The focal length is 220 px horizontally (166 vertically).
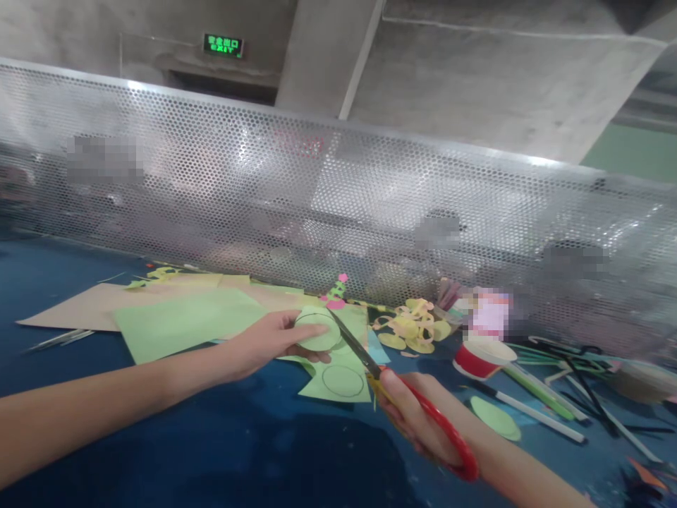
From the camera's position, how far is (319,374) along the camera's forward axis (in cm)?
30.0

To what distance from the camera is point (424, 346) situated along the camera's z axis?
1.396ft

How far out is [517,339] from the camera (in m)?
0.550

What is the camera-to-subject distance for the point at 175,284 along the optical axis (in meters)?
0.433

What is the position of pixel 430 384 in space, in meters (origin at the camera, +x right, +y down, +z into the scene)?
(0.090, 0.171, 0.229)

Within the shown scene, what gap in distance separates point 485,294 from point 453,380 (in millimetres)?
250

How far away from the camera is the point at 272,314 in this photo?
0.256m

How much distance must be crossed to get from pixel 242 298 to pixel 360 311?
262 mm

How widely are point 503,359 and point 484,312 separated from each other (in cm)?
16.8

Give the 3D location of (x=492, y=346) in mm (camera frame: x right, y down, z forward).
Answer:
(252, 203, 392)

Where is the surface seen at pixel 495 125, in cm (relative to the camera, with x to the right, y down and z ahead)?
(111.8, -122.0, 174.8)

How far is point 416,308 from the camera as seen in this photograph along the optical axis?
414mm

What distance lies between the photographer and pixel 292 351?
0.260m

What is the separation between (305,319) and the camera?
26.5cm

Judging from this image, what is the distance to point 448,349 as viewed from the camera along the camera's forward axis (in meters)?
0.472
